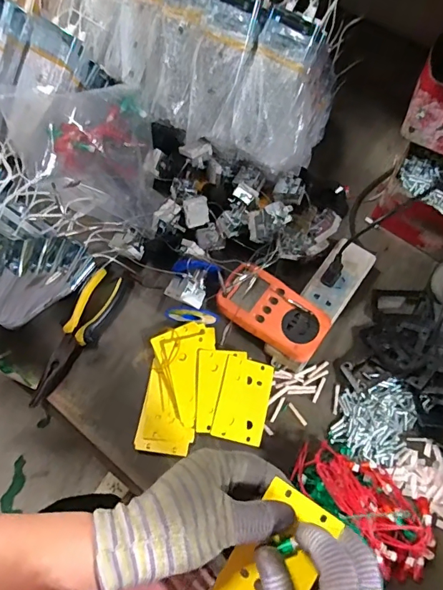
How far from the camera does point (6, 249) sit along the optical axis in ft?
1.405

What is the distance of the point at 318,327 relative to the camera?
1.582 ft

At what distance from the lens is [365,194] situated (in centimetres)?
61.9

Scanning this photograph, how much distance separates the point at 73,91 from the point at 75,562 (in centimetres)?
53.0

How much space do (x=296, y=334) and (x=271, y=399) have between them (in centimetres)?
9.3

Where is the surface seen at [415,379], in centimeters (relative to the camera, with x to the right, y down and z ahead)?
(22.6, 9.9, 50.1)

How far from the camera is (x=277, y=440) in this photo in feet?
1.643

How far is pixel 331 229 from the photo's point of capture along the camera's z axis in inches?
21.06

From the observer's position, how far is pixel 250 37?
0.485 meters

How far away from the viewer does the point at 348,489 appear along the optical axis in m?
0.447

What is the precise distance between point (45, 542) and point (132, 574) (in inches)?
2.35

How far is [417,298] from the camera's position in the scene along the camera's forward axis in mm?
557

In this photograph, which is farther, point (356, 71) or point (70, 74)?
point (356, 71)

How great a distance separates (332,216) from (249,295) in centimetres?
15.2

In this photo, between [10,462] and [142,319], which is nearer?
[142,319]

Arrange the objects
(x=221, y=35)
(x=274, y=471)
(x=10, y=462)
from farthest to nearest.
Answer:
(x=10, y=462) > (x=221, y=35) > (x=274, y=471)

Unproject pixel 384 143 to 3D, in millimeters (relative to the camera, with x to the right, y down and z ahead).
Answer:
(247, -230, 651)

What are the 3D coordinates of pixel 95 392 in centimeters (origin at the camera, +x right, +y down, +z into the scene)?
(-15.1, 11.8, 51.7)

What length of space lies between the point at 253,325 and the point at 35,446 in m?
0.994

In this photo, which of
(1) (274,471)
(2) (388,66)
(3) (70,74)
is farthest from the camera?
(2) (388,66)

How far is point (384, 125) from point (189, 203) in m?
0.333

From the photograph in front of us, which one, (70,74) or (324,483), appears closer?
(324,483)

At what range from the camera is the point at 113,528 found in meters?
0.284
